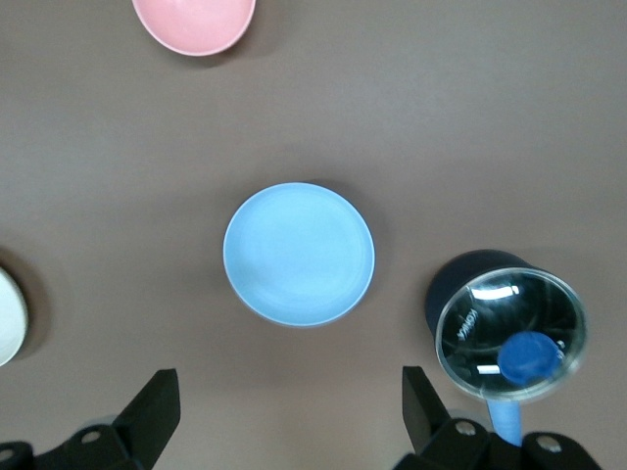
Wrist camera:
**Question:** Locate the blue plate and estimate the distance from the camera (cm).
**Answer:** 300,252, 52.0 centimeters

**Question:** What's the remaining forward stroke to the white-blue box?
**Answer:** I don't see any white-blue box in this image.

